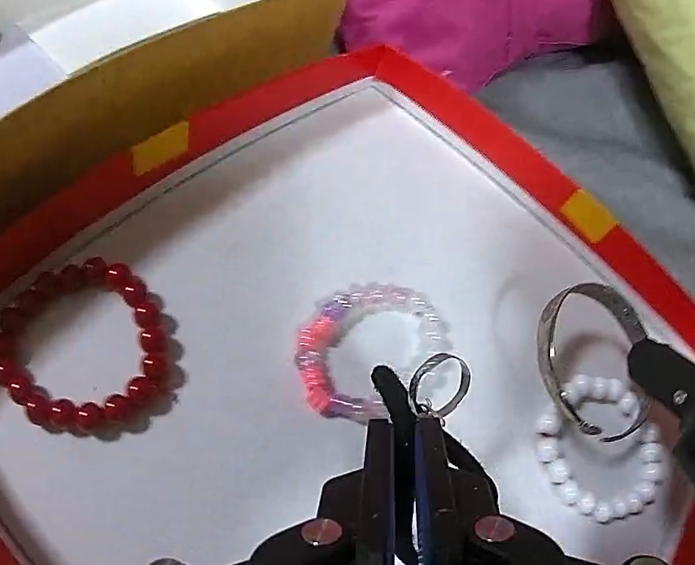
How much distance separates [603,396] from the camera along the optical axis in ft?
0.623

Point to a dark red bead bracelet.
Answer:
(86, 344)

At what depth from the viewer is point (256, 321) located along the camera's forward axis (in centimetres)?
17.2

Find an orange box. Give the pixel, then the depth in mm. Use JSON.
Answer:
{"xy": [69, 121], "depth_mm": 146}

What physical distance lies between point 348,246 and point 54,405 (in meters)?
0.124

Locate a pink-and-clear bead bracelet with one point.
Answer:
[366,348]

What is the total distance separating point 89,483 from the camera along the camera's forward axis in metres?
0.130

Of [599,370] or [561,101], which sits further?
[561,101]

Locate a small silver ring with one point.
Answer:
[441, 382]

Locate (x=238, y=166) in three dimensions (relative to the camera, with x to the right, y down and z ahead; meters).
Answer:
(-0.047, -0.049, 0.206)

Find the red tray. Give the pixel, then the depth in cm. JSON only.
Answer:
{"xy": [606, 234], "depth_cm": 21.8}

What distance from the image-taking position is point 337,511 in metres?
0.088

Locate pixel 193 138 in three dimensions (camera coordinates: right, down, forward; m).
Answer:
(-0.061, -0.056, 0.185)

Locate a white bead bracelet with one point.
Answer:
(600, 454)

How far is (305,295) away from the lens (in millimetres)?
182

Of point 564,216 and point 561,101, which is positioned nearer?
point 564,216

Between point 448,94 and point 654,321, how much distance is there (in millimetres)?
158

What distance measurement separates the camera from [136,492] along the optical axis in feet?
0.435

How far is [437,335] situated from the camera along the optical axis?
18.7 cm

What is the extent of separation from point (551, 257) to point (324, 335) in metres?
0.123

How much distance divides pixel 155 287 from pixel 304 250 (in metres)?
0.058

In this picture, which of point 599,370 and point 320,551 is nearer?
point 320,551

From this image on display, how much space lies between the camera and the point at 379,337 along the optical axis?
180mm
